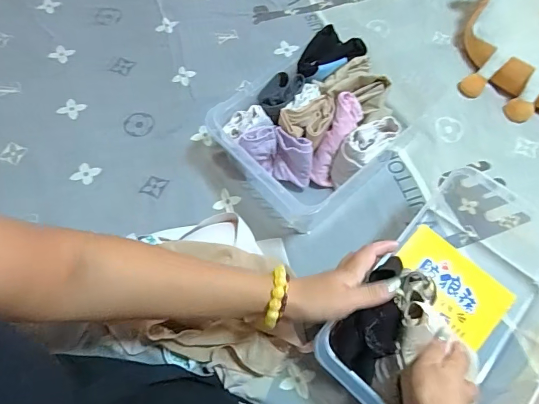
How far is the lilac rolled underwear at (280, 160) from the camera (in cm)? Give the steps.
Edges: (239, 135), (311, 169)
Actual size ≈ 12.9 cm
Size in the image = √((311 - 239)² + (169 - 135)²) = 80 px
Focal length ≈ 400 px
Distance = focal length × actual size / size in the image = 400 × 12.9 / 80 = 64.5 cm
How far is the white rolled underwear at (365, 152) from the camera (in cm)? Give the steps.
Edges: (330, 175), (396, 119)
Actual size ≈ 13.8 cm
Size in the image = √((396 - 330)² + (175 - 119)²) = 87 px
Distance = focal length × actual size / size in the image = 400 × 13.8 / 87 = 63.4 cm
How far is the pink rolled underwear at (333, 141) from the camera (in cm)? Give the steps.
Edges: (354, 95), (317, 185)
Actual size ≈ 15.6 cm
Size in the image = √((354 - 317)² + (185 - 95)²) = 97 px
Distance = focal length × actual size / size in the image = 400 × 15.6 / 97 = 64.3 cm
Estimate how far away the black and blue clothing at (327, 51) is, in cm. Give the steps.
Edges: (296, 72), (365, 44)
Actual size ≈ 12.3 cm
Size in the image = √((365 - 296)² + (72 - 44)²) = 74 px
Distance = focal length × actual size / size in the image = 400 × 12.3 / 74 = 66.5 cm
